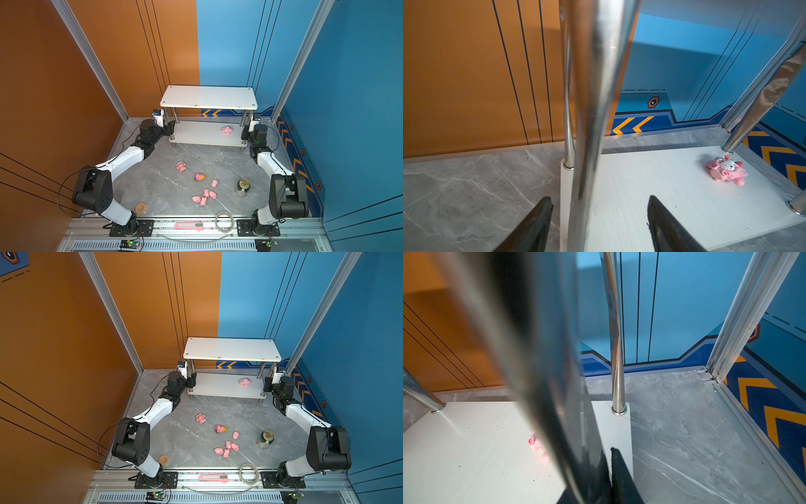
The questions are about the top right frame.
The pink toy near (725, 170) lies at roughly 317mm from the camera.
From the spot at (553, 190) to the pink toy near (725, 170) it is 396mm.
The distance from the spot at (623, 218) to the spot at (513, 134) is 354mm.
distance from the spot at (476, 175) to the spot at (486, 86) is roughly 197mm
Of the spot at (725, 41) and the spot at (685, 28), the more remote from the camera is the spot at (725, 41).
Between the spot at (623, 218) and the spot at (553, 190), the lens is nearest to the spot at (623, 218).
Judging by eye, the spot at (476, 175) is 331mm from the camera.
The photo places the spot at (513, 134) at a depth of 406mm.
